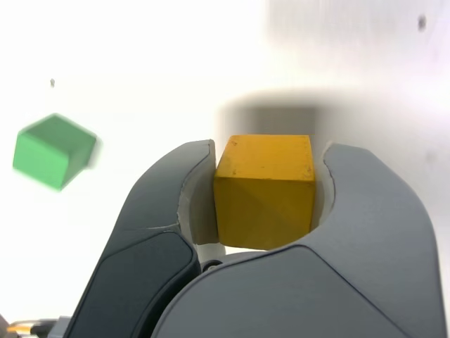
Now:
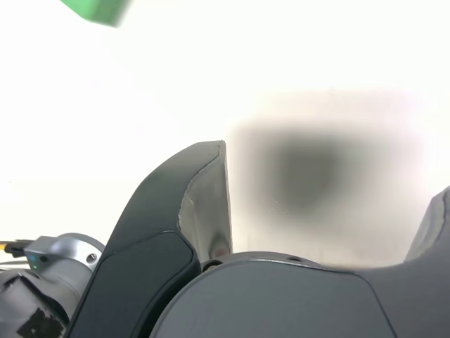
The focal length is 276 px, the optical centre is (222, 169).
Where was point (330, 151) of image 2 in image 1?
hidden
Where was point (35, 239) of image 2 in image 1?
[57, 319]
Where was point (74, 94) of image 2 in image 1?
[61, 219]
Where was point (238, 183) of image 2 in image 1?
hidden
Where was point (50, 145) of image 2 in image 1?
[51, 256]
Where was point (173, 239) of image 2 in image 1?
on the gripper
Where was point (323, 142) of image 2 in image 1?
hidden
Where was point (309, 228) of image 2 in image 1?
hidden
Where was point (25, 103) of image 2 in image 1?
[19, 227]
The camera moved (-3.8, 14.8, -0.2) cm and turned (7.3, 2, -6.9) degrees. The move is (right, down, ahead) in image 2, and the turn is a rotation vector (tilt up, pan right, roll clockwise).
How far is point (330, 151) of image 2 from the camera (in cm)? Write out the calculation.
Match in image 1: hidden, so can't triangulate
Depth ≈ 26.8 cm
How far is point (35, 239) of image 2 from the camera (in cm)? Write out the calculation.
Match in image 1: (57, 319)
Lens distortion: small
Without the rotation = (57, 319) rotated by (-7.3, -2, 6.9) degrees = (9, 348)
Parallax in y = 348 − 239 = 109 px
Pixels from centre = 348 − 169 = 179 px
Depth = (focal length × move down − pixels from centre × move ahead) ÷ parallax = (276 × 14.8 − 179 × (-0.2)) ÷ 109 = (4084.8 − (-35.8)) ÷ 109 = 4120.6 ÷ 109 = 37.8 cm
